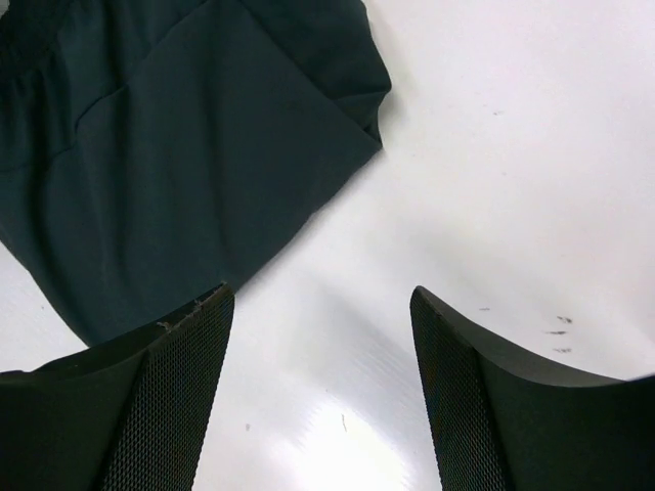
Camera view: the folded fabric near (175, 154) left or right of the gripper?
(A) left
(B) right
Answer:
A
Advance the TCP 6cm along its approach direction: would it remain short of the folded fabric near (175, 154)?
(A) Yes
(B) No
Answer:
A
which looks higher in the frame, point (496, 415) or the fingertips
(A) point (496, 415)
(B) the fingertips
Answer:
B
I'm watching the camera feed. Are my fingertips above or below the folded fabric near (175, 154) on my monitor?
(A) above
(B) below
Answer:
B
